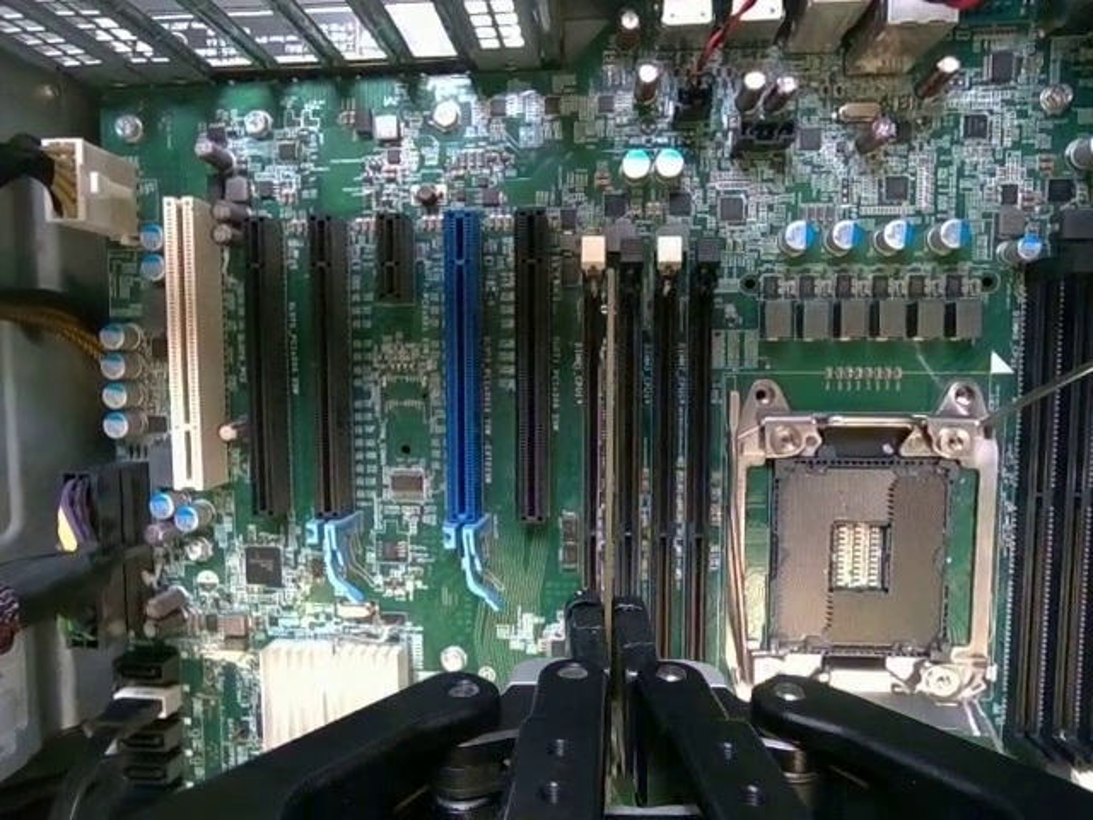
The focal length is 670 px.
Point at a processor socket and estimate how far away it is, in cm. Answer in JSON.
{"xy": [858, 556], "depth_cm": 19.6}
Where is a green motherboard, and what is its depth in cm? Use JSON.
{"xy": [402, 368], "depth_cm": 20.4}
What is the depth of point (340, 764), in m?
0.082
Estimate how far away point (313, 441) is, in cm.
20.6
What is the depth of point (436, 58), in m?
0.191
